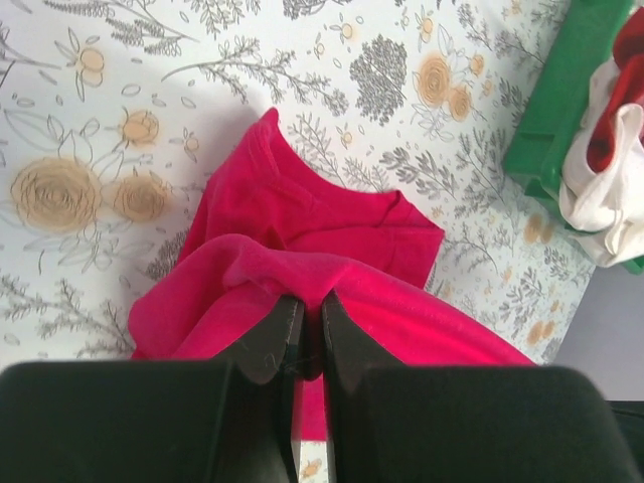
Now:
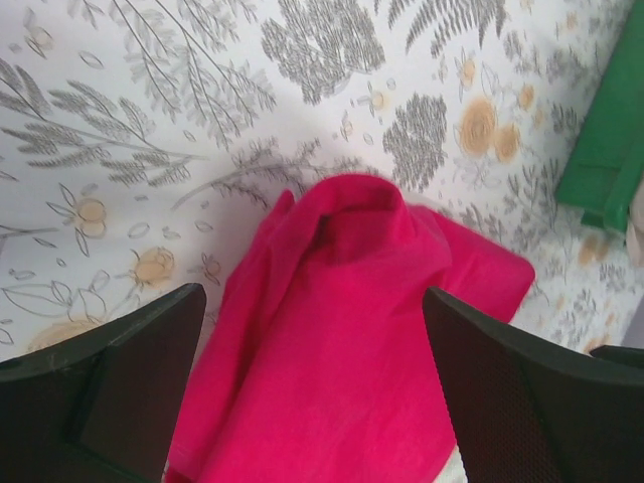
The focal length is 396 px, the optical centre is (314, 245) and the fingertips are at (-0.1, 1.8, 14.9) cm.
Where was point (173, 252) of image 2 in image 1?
[159, 119]
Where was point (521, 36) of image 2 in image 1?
[473, 9]
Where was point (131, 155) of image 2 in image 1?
[132, 19]
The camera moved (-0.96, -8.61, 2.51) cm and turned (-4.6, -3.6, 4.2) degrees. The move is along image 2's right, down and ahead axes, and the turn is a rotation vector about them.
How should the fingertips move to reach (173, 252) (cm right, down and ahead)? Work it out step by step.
Same point in image 1: (159, 119)
Lens distortion: small
Without the rotation = (159, 119) rotated by (4.6, 3.6, -4.2) degrees = (173, 97)
Shift in y = 97 - 252 = -155 px
Pixels from centre = 97 - 245 = -148 px
Depth = (focal length · move down - pixels from centre · move ahead) / shift = (396 · (-8.61) - (-148) · 2.51) / (-155) = (-3409.56 - (-371.48)) / (-155) = -3038.08 / (-155) = 19.6 cm
Right of the camera = (x - centre x) · depth / focal length = (173 - 314) · 19.6 / 396 = -7.0 cm
Down from the camera = (y - centre y) · depth / focal length = (252 - 245) · 19.6 / 396 = 0.3 cm
Offset = (right, down, depth) - fingertips = (-7.0, 0.3, 19.6) - (-0.1, 1.8, 14.9) = (-6.9, -1.5, 4.7) cm
Between the fingers? no
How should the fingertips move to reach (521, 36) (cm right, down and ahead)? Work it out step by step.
Same point in image 1: (473, 9)
Lens distortion: small
Without the rotation = (473, 9) rotated by (4.6, 3.6, -4.2) degrees = (492, -57)
Shift in y = -57 - 36 = -93 px
Pixels from centre = -57 - 245 = -302 px
Depth = (focal length · move down - pixels from centre · move ahead) / shift = (396 · (-8.61) - (-302) · 2.51) / (-93) = (-3409.56 - (-758.02)) / (-93) = -2651.54 / (-93) = 28.5 cm
Right of the camera ≈ 15.2 cm
Down from the camera ≈ -15.2 cm
Offset = (right, down, depth) - fingertips = (15.2, -15.2, 28.5) - (-0.1, 1.8, 14.9) = (15.3, -17.0, 13.6) cm
Between the fingers? no
